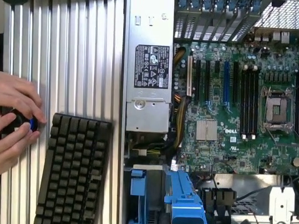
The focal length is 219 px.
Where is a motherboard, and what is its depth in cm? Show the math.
Location: (246, 106)
Edge pixels: (245, 43), (245, 173)
Size in pixels = 173 - 43 = 130 px
Physical size ≈ 28.7 cm
Distance from the camera = focal length · physical size / size in pixels = 219 · 28.7 / 130 = 48.3 cm
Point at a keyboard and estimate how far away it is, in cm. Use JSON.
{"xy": [75, 183], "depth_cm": 45.3}
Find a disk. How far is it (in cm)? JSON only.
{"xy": [185, 213], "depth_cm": 10.9}
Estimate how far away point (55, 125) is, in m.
0.46
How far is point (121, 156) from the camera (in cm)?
32.0
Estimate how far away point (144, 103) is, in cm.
32.5
